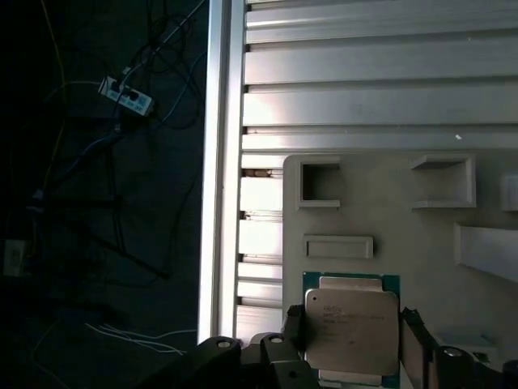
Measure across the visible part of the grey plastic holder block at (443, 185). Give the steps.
Real size ~ 3.9 cm
Endpoints: (442, 154), (444, 207)
Size in pixels = sqrt((444 - 442)**2 + (207 - 154)**2) = 53 px
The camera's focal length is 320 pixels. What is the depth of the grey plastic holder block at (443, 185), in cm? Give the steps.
Depth = focal length * real size / size in pixels = 320 * 3.9 / 53 = 23.5 cm
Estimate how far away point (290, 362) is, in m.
0.10
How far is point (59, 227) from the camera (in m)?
1.24
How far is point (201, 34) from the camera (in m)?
1.15
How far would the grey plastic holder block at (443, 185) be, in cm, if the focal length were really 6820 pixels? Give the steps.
Depth = focal length * real size / size in pixels = 6820 * 3.9 / 53 = 501.8 cm
